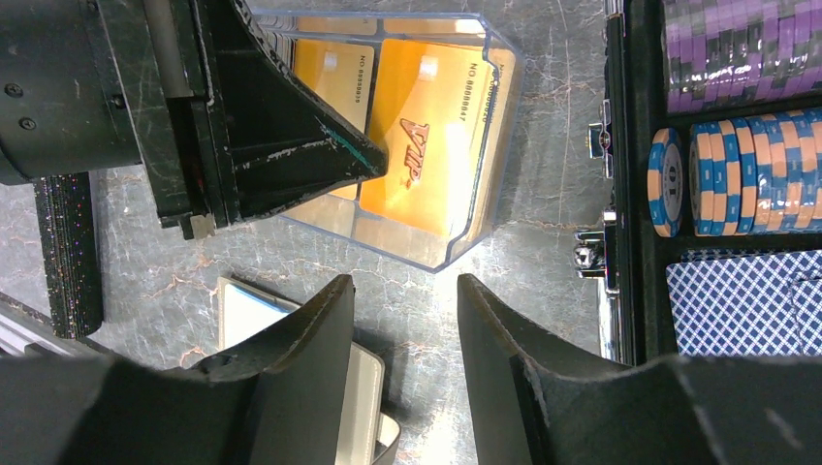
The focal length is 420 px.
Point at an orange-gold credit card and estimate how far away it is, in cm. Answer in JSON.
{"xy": [432, 77], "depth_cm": 19.3}
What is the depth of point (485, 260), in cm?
22.2
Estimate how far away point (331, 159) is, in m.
0.186
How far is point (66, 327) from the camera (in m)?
0.406
